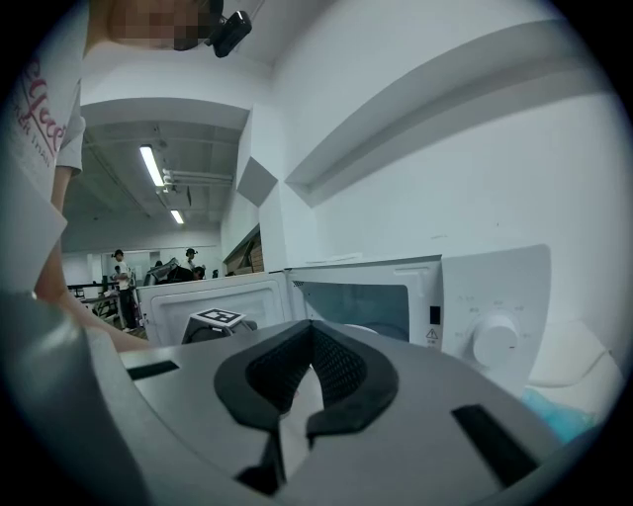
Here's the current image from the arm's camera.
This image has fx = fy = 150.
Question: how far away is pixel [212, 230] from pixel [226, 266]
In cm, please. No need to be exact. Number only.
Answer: 136

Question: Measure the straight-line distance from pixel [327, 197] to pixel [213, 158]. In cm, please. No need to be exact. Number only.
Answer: 293

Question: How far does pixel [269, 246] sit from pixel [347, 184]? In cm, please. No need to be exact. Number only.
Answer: 60

